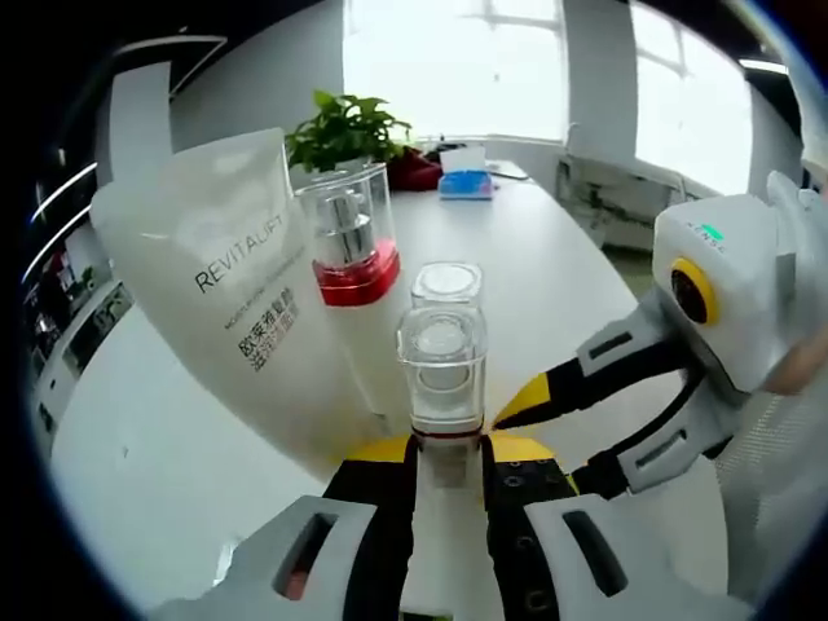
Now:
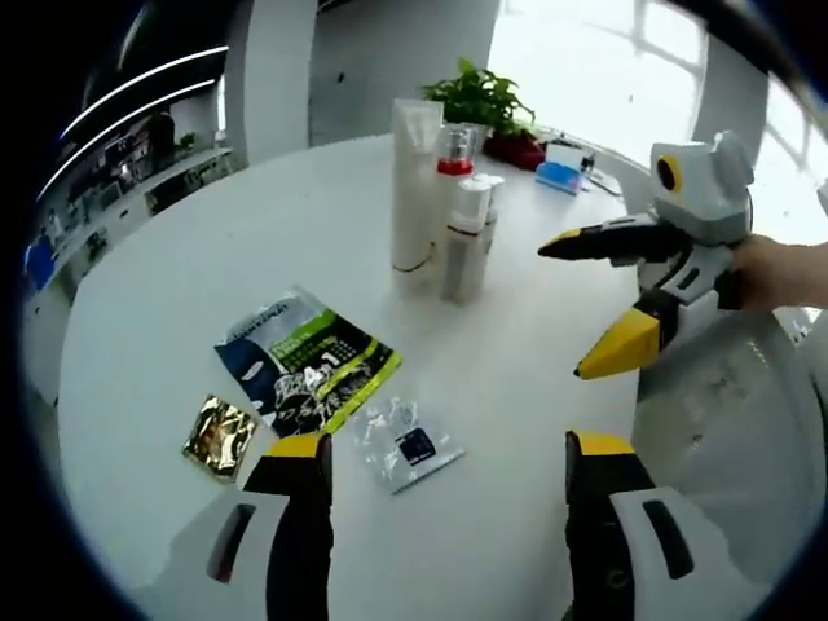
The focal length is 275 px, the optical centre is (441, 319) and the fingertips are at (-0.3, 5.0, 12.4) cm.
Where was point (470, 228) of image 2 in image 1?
[459, 427]
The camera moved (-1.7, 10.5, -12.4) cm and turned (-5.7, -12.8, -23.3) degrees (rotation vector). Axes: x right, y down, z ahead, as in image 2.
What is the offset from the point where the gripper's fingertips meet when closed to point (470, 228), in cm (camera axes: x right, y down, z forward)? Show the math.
Same point in image 1: (459, 427)
Lens distortion: small
With the camera's turn undone = (459, 427) rotated by (5.7, 12.8, 23.3) degrees = (480, 410)
Shift in y = 410 − 228 = 182 px
Pixels from centre = 410 − 319 = 91 px
Depth = (focal length × move down − pixels from centre × move ahead) ÷ shift = (275 × 10.5 − 91 × (-12.4)) ÷ 182 = (2887.5 − (-1128.4)) ÷ 182 = 4015.9 ÷ 182 = 22.1 cm
Right of the camera ≈ 2.4 cm
Down from the camera ≈ -7.7 cm
Offset = (right, down, depth) − fingertips = (2.4, -7.7, 22.1) − (-0.3, 5.0, 12.4) = (2.7, -12.7, 9.7) cm
If I closed now, would that point be between the fingertips? no
